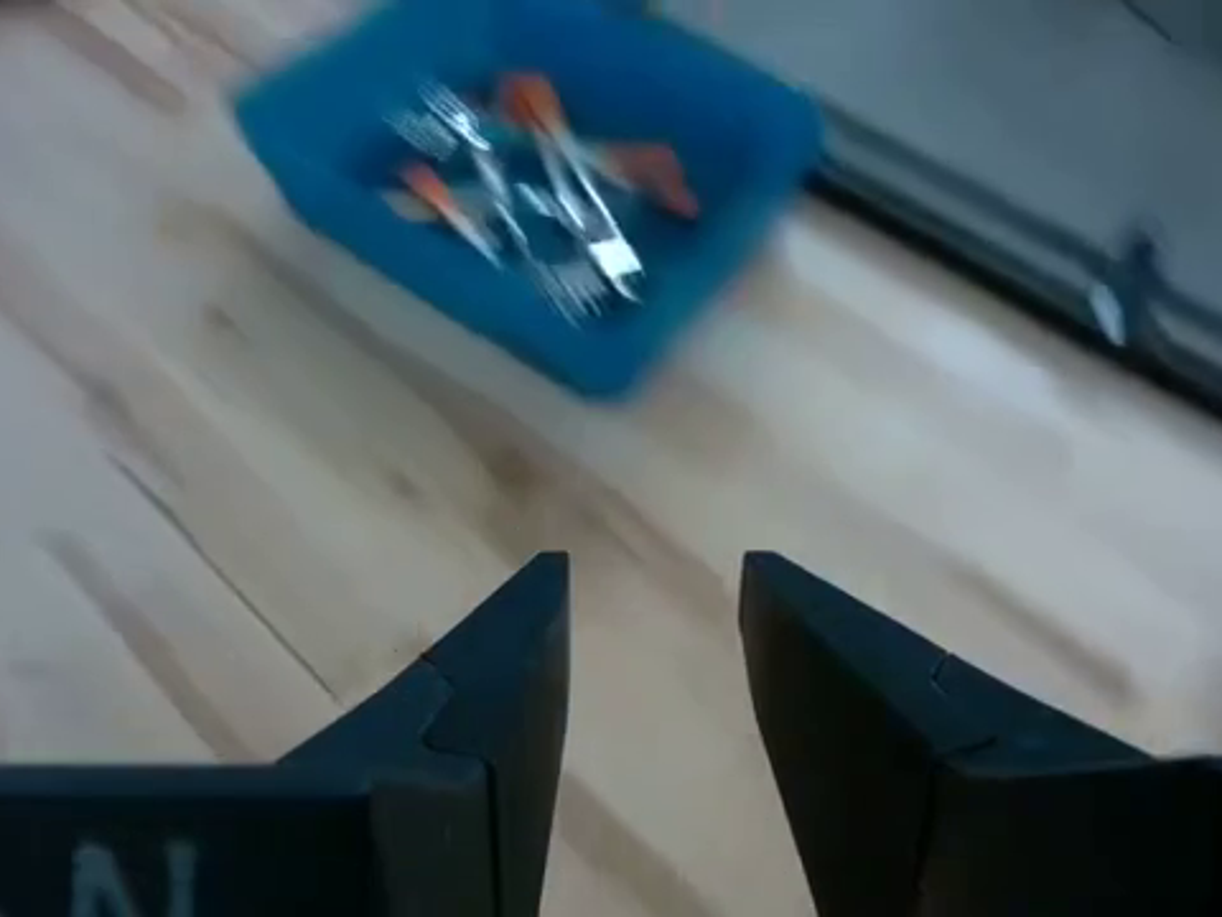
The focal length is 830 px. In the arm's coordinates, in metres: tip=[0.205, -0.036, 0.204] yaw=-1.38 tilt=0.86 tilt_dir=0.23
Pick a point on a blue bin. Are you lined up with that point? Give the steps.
Blue bin: at (754, 128)
Where the gripper would land, going straight down: (651, 795)
Offset right in the image ≈ 0.062 m
Offset up in the image ≈ 0.327 m
Image right, in the arm's axes = (cos(yaw), sin(yaw)) = (cos(-1.38), sin(-1.38)) = (0.190, -0.982)
Image up, in the arm's axes = (-sin(yaw), cos(yaw)) = (0.982, 0.190)
Move = offset right × image right + offset up × image up = 0.062 × (0.190, -0.982) + 0.327 × (0.982, 0.190) = (0.333, 0.001) m
Target = tip + move = (0.205, -0.036) + (0.333, 0.001) = (0.538, -0.035) m
Distance to move = √(0.333² + 0.001²) = 0.333 m
Lined up (within 0.02 m)? 0.333 ≥ 0.02, so no
